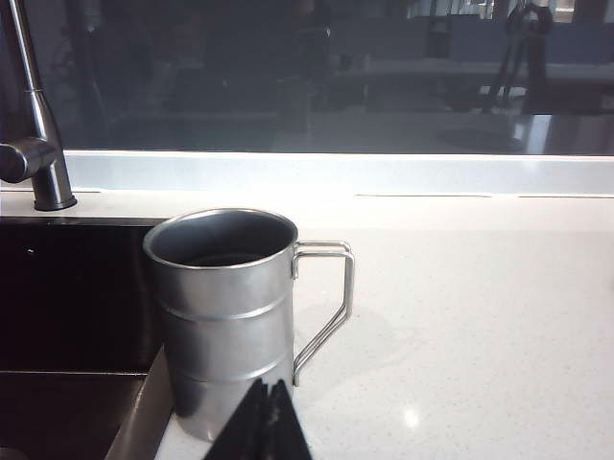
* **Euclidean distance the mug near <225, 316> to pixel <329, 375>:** 11.0 cm.
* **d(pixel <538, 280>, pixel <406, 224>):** 16.1 cm.
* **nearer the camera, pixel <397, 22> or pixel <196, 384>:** Pixel <196, 384>.
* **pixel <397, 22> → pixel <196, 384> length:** 50.3 cm.
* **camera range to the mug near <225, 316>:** 19.8 cm.
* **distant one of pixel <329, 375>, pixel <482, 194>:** Pixel <482, 194>.
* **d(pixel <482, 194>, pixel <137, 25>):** 50.8 cm.
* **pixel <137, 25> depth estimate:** 55.0 cm.
